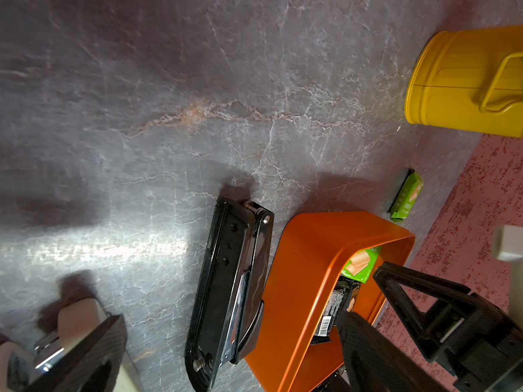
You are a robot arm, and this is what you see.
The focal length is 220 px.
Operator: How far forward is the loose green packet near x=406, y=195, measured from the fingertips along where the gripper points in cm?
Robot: 24.7 cm
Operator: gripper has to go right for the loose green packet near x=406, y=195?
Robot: yes
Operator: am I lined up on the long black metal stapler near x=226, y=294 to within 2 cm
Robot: no
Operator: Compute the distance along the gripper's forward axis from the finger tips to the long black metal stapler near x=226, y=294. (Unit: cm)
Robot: 5.1 cm
